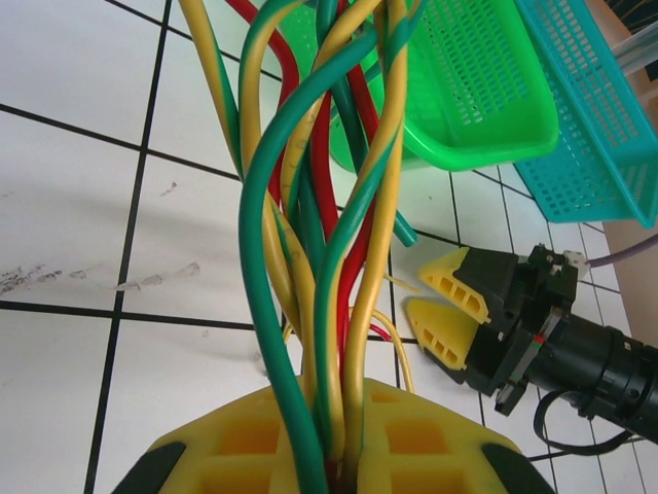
Is the spot at [346, 382] at less than 9 cm from the camera? (yes/no)
Yes.
Which is at a greater distance from the camera, the spot at [307, 159] or the spot at [552, 18]?
The spot at [552, 18].
If you measured from the camera, would the spot at [257, 425] or the spot at [248, 333] be closer?
The spot at [257, 425].
Of the spot at [131, 262] and the spot at [381, 412], which has the smaller depth?
The spot at [381, 412].
Taking depth into account, what's the distance between the spot at [307, 159] and the spot at [257, 425]?
5.2 cm.
If you stretched a string from the spot at [248, 333] straight to the spot at [552, 18], how long would it be?
65.1 cm.
